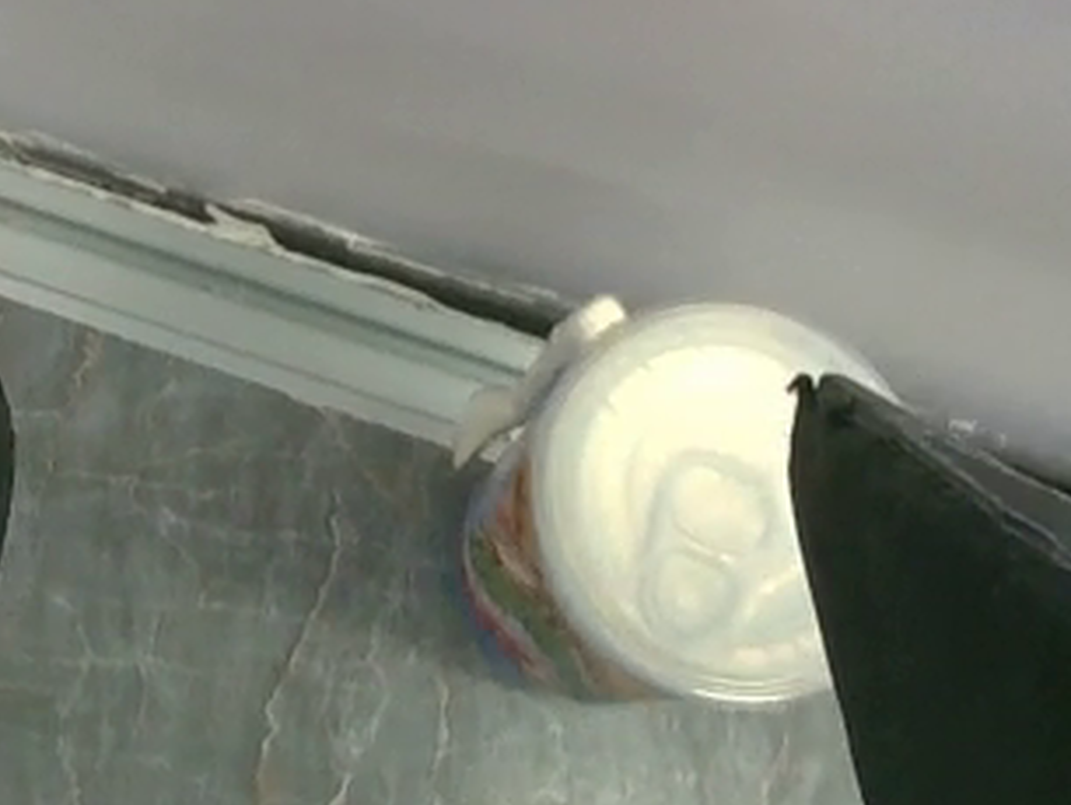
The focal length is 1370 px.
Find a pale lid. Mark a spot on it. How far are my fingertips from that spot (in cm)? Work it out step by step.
Where the fingertips would meet: pixel (395, 425), depth ≈ 14.9 cm
Pale lid: pixel (666, 509), depth ≈ 22.1 cm
Forward = object depth − fingertip depth = 22.1 − 14.9 = 7.2 cm
Right of the fingertips ≈ 4.3 cm
Down from the fingertips ≈ 2.2 cm
Distance = √(forward² + right² + down²) = √(7.2² + 4.3² + 2.2²) = 8.7 cm
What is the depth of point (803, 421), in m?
0.148
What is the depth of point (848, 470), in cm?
13.1
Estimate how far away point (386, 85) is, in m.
0.318
